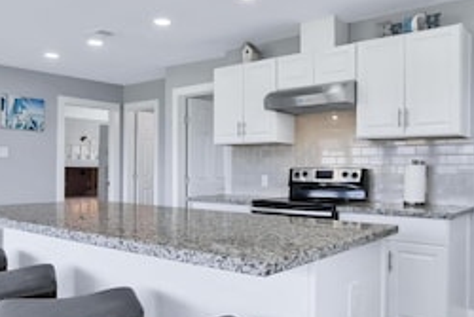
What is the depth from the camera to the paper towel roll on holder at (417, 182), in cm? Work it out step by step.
Edge pixels: (416, 159), (415, 206)
Physical size parallel to the image plane ~ 33.0 cm
Apparent size = sqrt((416 - 415)**2 + (206 - 159)**2) = 47 px
Focal length ~ 450 px
Distance = focal length * physical size / apparent size = 450 * 33.0 / 47 = 316.0 cm
